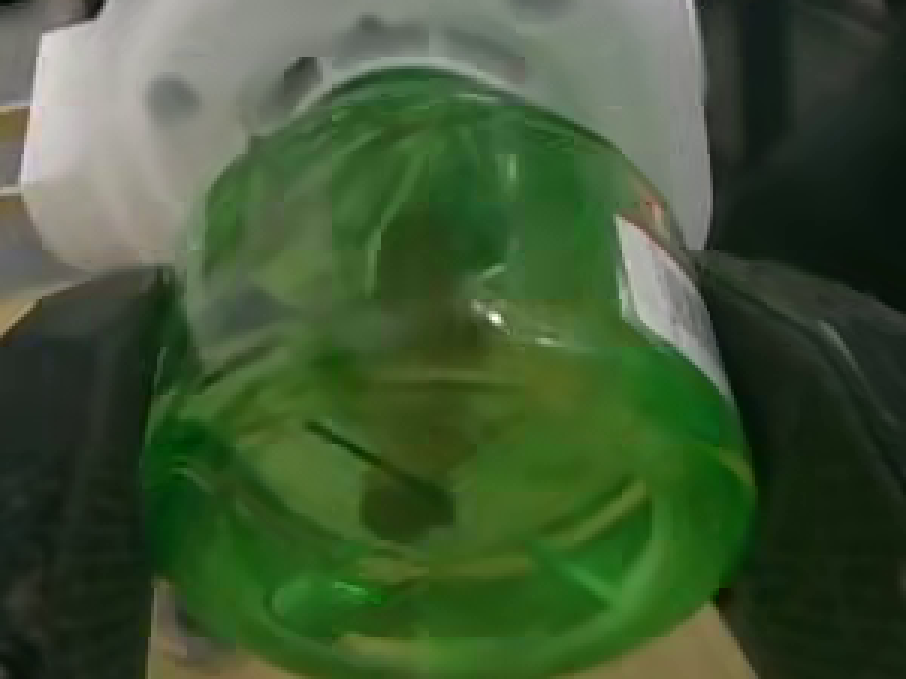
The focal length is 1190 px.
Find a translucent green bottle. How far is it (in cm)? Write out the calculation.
Position in the image: (448, 457)
Edge pixels: (146, 473), (698, 304)
Apparent size = sqrt((698 - 146)**2 + (473 - 304)**2) = 577 px
Actual size ~ 3.8 cm
Depth = focal length * actual size / apparent size = 1190 * 3.8 / 577 = 7.8 cm
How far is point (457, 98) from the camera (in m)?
0.09
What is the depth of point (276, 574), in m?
0.08
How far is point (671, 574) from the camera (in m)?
0.08
